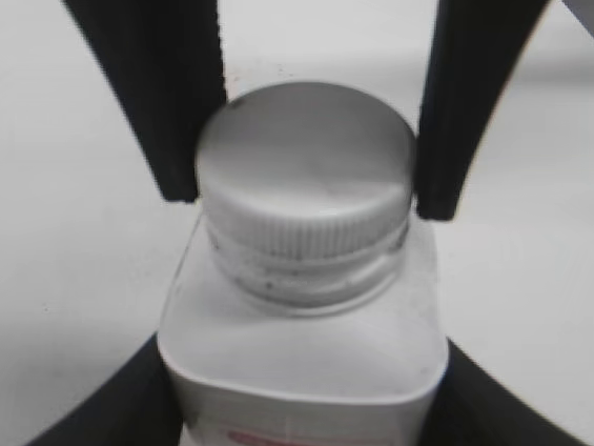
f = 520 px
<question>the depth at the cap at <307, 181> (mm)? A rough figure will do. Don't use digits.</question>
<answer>seventy-five millimetres</answer>
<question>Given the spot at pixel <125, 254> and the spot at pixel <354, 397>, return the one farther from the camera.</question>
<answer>the spot at pixel <125, 254></answer>
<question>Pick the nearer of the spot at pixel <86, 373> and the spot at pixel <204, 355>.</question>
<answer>the spot at pixel <204, 355></answer>
